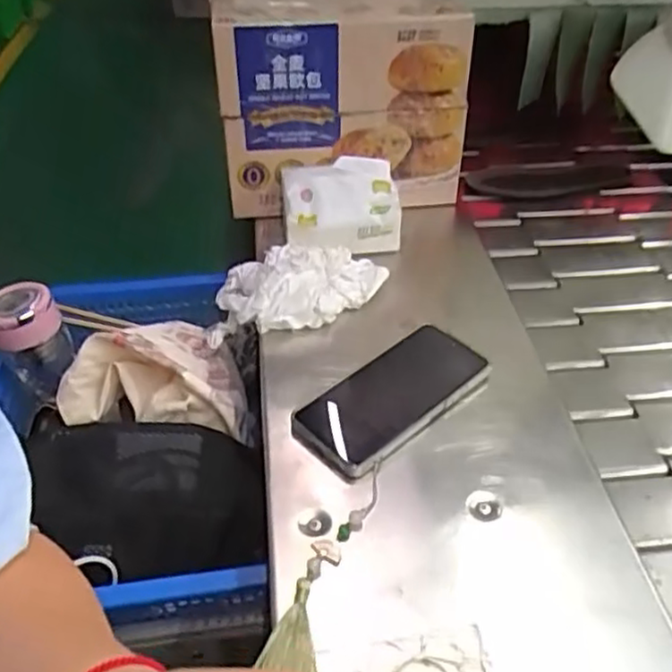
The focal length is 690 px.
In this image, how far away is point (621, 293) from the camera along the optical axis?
0.777 metres

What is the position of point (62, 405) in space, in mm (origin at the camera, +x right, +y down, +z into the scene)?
(-258, 66, 652)

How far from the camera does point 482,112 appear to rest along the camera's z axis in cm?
100.9

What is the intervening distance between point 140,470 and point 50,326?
171 millimetres

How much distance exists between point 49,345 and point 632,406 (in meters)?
0.556

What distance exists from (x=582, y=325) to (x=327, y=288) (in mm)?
279

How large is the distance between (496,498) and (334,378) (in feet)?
0.559

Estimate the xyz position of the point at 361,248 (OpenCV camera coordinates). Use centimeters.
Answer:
(2.8, -9.4, 73.4)

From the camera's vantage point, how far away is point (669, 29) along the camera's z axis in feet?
2.499

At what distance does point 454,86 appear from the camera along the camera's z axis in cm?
73.0

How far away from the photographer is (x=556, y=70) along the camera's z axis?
97.8 cm

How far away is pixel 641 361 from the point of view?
689 mm

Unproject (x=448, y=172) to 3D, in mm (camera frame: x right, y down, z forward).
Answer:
(132, -192, 801)

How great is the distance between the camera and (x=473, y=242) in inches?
33.51

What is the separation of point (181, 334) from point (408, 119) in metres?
0.336

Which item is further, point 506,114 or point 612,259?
point 506,114

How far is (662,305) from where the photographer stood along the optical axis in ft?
2.483

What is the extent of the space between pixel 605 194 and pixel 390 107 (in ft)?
1.245

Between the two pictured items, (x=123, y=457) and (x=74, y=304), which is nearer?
(x=123, y=457)

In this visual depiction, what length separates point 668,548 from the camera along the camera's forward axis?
1.719 feet

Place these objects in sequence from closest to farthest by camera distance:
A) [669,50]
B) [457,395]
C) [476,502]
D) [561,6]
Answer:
[476,502], [457,395], [669,50], [561,6]

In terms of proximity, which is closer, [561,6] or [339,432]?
[339,432]

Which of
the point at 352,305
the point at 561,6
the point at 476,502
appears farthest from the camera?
the point at 561,6
